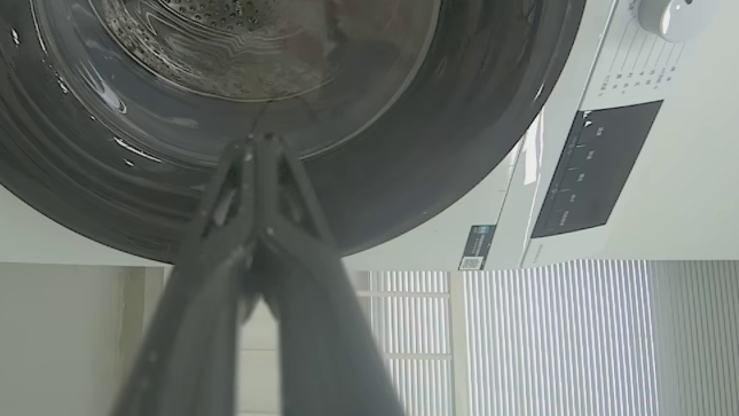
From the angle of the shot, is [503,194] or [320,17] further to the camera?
[503,194]

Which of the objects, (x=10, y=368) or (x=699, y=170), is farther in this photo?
(x=10, y=368)

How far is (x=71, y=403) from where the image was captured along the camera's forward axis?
1315 millimetres

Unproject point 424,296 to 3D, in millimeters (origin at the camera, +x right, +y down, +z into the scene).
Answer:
(158, 262, 1835)

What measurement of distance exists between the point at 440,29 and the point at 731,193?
40.3 centimetres

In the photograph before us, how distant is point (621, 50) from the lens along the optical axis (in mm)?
486

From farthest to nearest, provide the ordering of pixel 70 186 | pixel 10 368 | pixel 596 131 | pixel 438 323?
pixel 438 323 > pixel 10 368 > pixel 596 131 > pixel 70 186

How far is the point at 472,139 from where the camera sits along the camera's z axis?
465 millimetres

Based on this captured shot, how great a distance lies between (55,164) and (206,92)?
0.492 ft

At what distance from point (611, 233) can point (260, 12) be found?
17.02 inches

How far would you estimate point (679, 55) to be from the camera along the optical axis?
1.671 feet

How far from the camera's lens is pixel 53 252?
57.1cm

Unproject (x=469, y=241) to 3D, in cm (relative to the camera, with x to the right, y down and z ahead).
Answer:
(9.8, 3.1, 60.9)

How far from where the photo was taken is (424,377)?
1878mm

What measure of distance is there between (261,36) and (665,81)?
353 mm

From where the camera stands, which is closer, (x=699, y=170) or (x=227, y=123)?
(x=227, y=123)

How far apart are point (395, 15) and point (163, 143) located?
23.3 cm

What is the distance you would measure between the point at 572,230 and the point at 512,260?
0.07 m

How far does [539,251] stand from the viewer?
24.96 inches

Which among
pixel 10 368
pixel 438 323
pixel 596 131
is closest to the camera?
pixel 596 131

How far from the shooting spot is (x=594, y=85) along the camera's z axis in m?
0.50

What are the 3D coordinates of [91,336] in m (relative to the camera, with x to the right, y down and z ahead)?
(-0.717, 0.338, 1.427)

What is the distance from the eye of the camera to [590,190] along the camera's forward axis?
0.59 meters
